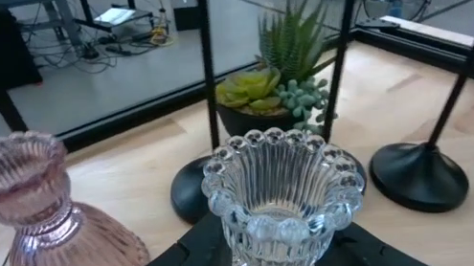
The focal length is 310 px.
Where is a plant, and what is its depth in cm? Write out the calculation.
Location: (290, 37)
Endpoints: (259, 38), (322, 37)
Apparent size = sqrt((322 - 259)^2 + (38 - 37)^2) = 63 px
Actual size ≈ 6.2 cm
Distance = focal length * actual size / apparent size = 310 * 6.2 / 63 = 30.5 cm
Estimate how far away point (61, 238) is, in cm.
14.2
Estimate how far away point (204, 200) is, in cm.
20.6
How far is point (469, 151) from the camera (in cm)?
26.5
